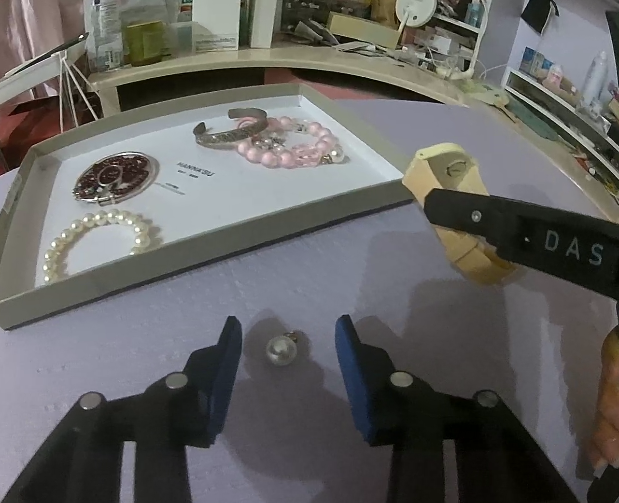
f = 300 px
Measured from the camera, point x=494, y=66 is 640 mm away.
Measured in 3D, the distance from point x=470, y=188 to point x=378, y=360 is 129 mm.
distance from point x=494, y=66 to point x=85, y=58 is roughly 1064 mm
